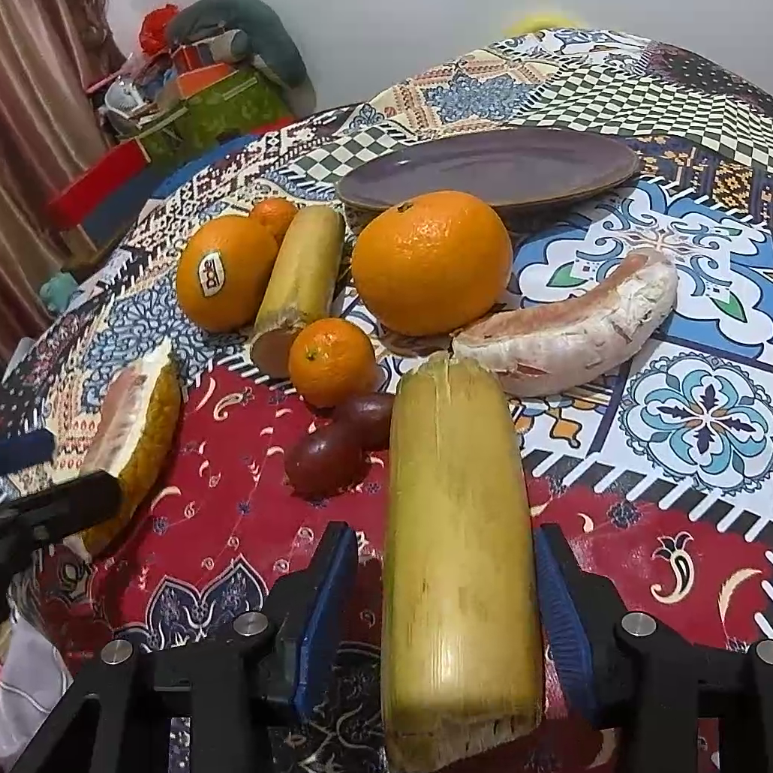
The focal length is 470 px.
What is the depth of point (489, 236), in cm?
16.6
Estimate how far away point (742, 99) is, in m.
0.346
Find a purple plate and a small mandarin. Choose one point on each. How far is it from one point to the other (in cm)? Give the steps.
Purple plate: pixel (489, 167), depth: about 28.6 cm
Small mandarin: pixel (330, 360), depth: about 16.2 cm
Offset across the image: about 17.1 cm
Depth offset = 28.6 - 16.2 = 12.4 cm
Distance = sqrt(offset across the image^2 + depth offset^2) = sqrt(17.1^2 + 12.4^2) = 21.1 cm
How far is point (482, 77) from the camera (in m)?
0.434
